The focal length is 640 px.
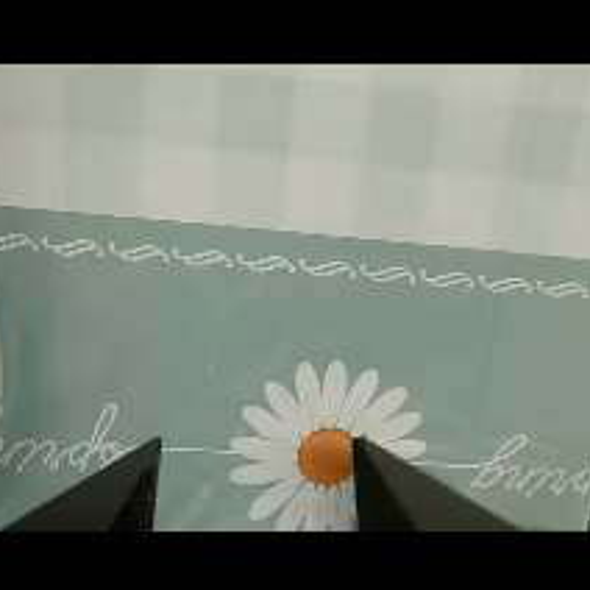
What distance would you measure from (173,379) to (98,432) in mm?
55

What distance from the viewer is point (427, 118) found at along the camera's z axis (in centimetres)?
37.0

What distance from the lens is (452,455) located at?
1.340 ft

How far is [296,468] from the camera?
39.4 centimetres

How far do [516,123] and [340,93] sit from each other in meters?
0.103

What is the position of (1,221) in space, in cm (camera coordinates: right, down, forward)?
(-16.0, -4.0, 34.1)

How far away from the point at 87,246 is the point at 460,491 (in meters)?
0.278

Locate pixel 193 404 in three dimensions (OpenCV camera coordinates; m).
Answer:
(-0.061, 0.066, 0.376)

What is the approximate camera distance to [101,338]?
360 mm

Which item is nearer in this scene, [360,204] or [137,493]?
[137,493]

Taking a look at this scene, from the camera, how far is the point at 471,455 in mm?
411

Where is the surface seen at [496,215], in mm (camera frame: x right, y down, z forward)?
(118, -46, 387)

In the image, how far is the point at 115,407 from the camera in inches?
14.49

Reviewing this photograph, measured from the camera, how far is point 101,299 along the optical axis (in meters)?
0.357

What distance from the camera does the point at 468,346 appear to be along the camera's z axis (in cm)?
39.8

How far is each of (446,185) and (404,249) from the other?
4.3 cm

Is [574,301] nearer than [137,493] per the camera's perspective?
No

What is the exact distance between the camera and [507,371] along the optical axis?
0.405 meters

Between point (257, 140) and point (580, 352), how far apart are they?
23.8 centimetres

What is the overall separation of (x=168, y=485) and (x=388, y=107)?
0.843 ft

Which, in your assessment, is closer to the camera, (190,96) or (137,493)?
(137,493)
